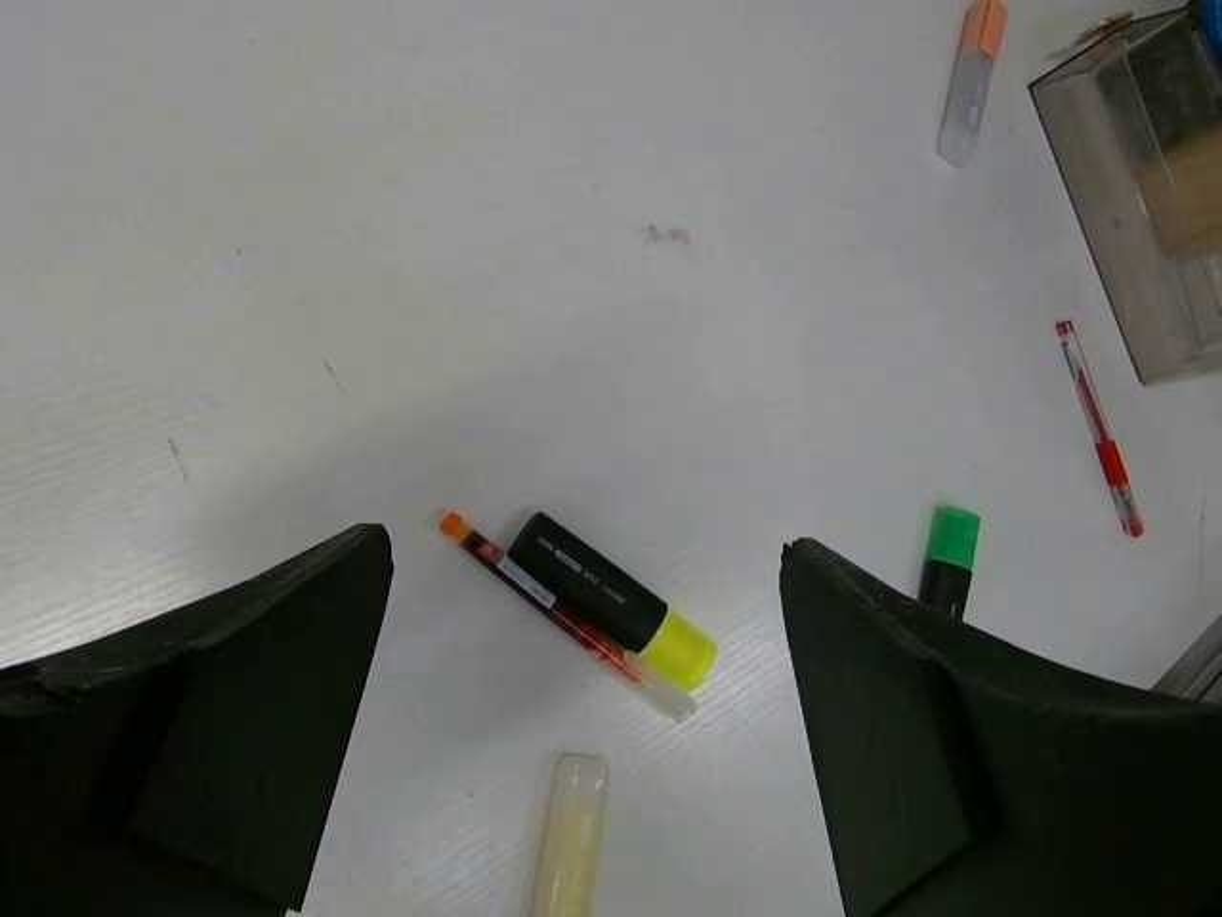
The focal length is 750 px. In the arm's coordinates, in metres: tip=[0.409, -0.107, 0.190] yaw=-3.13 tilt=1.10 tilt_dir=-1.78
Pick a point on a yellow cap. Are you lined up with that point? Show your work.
Yellow cap: pixel (680, 650)
Going straight down, the gripper lands at: (427, 571)
Error right in the image: about 0.112 m
Error up in the image: about -0.033 m
Image right, in the arm's axes = (cos(yaw), sin(yaw)) = (cos(-3.13), sin(-3.13)) = (-1.000, -0.012)
Image up, in the arm's axes = (-sin(yaw), cos(yaw)) = (0.012, -1.000)
Move = error right * image right + error up * image up = 0.112 * (-1.000, -0.012) + (-0.033) * (0.012, -1.000) = (-0.112, 0.032) m
Target = tip + move = (0.409, -0.107) + (-0.112, 0.032) = (0.297, -0.075) m
Distance to move = sqrt((-0.112)^2 + 0.032^2) = 0.116 m
Lined up (within 0.02 m)? 0.116 >= 0.02, so no
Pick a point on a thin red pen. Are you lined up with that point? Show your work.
Thin red pen: pixel (501, 560)
Going straight down, the gripper lands at: (427, 571)
Error right in the image: about 0.029 m
Error up in the image: about 0.005 m
Image right, in the arm's axes = (cos(yaw), sin(yaw)) = (cos(-3.13), sin(-3.13)) = (-1.000, -0.012)
Image up, in the arm's axes = (-sin(yaw), cos(yaw)) = (0.012, -1.000)
Move = error right * image right + error up * image up = 0.029 * (-1.000, -0.012) + 0.005 * (0.012, -1.000) = (-0.029, -0.005) m
Target = tip + move = (0.409, -0.107) + (-0.029, -0.005) = (0.380, -0.112) m
Distance to move = sqrt((-0.029)^2 + (-0.005)^2) = 0.029 m
Lined up (within 0.02 m)? 0.029 >= 0.02, so no
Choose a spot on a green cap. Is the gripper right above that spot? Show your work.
Green cap: pixel (949, 547)
Going straight down, the gripper lands at: (427, 571)
Error right in the image: about 0.280 m
Error up in the image: about 0.019 m
Image right, in the arm's axes = (cos(yaw), sin(yaw)) = (cos(-3.13), sin(-3.13)) = (-1.000, -0.012)
Image up, in the arm's axes = (-sin(yaw), cos(yaw)) = (0.012, -1.000)
Move = error right * image right + error up * image up = 0.280 * (-1.000, -0.012) + 0.019 * (0.012, -1.000) = (-0.280, -0.022) m
Target = tip + move = (0.409, -0.107) + (-0.280, -0.022) = (0.129, -0.129) m
Distance to move = sqrt((-0.280)^2 + (-0.022)^2) = 0.281 m
Lined up (within 0.02 m)? 0.281 >= 0.02, so no
